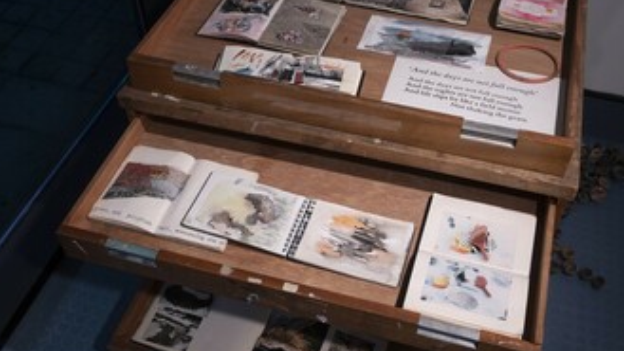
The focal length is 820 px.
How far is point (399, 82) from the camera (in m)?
1.453
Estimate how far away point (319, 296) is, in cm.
127.7
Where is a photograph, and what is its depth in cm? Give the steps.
Location: (425, 42)
Edges: (363, 33), (486, 52)
Size in the image = √((486 − 363)² + (52 − 33)²) = 124 px
True size ≈ 23.3 cm
Distance = focal length × true size ÷ size in the image = 820 × 23.3 ÷ 124 = 154.1 cm
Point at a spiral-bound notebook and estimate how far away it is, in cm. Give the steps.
Location: (302, 228)
Edges: (196, 200), (406, 255)
Size in the image = √((406 − 196)² + (255 − 200)²) = 217 px
True size ≈ 36.4 cm
Distance = focal length × true size ÷ size in the image = 820 × 36.4 ÷ 217 = 137.5 cm
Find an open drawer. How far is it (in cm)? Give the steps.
Location: (302, 277)
Edges: (86, 190), (545, 289)
Size in the image = √((545 − 86)² + (289 − 190)²) = 470 px
True size ≈ 77.1 cm
Distance = focal length × true size ÷ size in the image = 820 × 77.1 ÷ 470 = 134.5 cm
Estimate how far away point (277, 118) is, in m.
1.416
